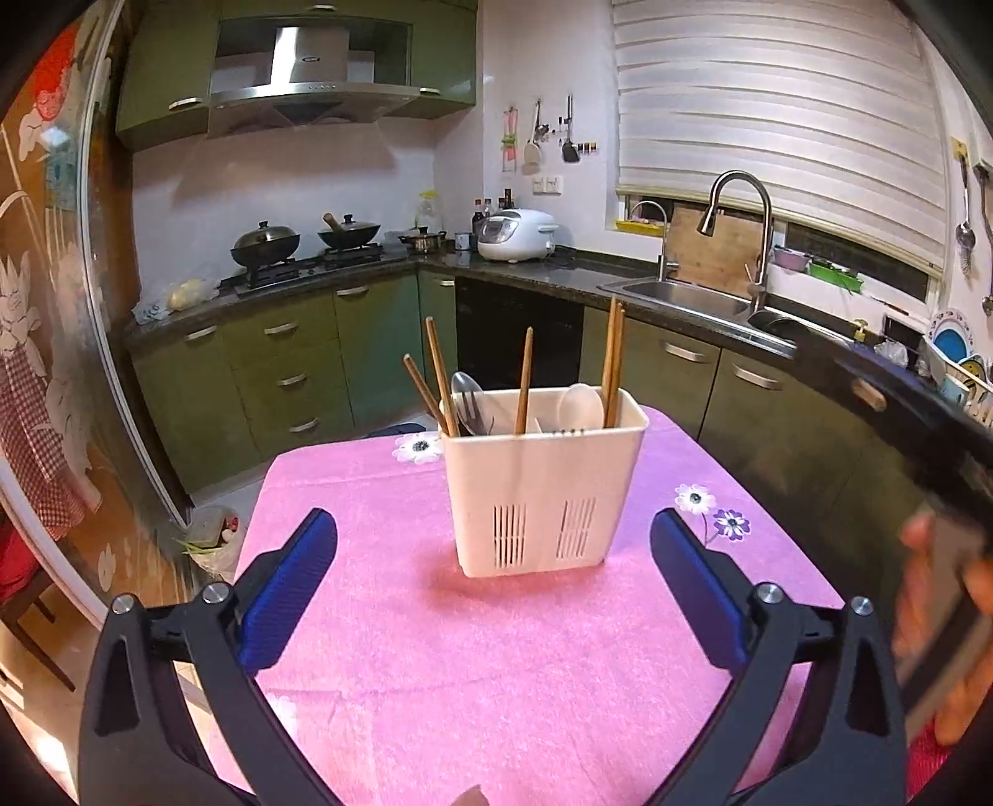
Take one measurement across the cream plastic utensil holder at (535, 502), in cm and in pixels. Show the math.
Physical size ≈ 13.3 cm
Edges: (449, 488), (632, 471)
Size in the image = sqrt((632 - 449)^2 + (488 - 471)^2) = 184 px
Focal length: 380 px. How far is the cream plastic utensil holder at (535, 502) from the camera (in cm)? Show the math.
Depth = focal length * physical size / size in the image = 380 * 13.3 / 184 = 27.5 cm
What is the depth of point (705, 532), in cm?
35.0
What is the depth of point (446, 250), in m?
1.800
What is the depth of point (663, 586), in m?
0.299
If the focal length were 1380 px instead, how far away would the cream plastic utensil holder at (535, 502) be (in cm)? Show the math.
Depth = focal length * physical size / size in the image = 1380 * 13.3 / 184 = 99.8 cm
